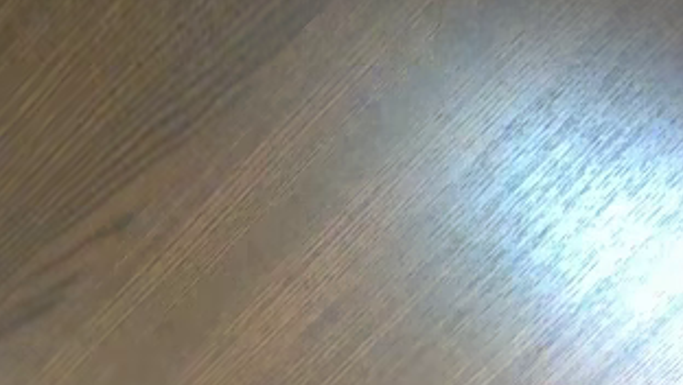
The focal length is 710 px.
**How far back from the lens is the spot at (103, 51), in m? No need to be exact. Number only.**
0.28

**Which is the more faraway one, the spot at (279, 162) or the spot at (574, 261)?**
spot at (574, 261)

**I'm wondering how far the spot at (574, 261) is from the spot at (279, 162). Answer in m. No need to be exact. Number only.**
0.16

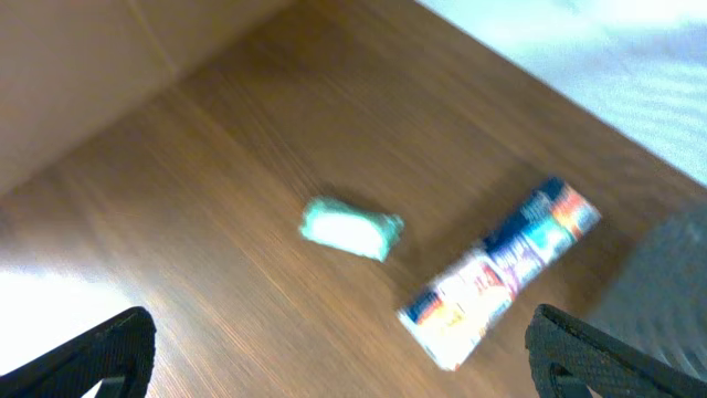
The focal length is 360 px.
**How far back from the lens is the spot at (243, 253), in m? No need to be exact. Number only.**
0.46

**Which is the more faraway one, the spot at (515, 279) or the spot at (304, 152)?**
spot at (304, 152)

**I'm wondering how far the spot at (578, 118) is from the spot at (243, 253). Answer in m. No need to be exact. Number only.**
0.55

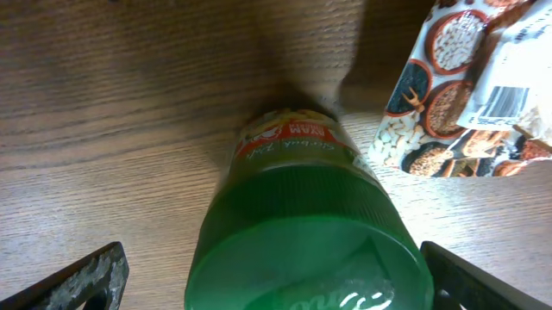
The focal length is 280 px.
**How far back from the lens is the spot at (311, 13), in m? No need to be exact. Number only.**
0.12

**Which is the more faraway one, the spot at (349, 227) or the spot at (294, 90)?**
spot at (294, 90)

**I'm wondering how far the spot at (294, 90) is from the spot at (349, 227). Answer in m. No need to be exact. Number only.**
0.08

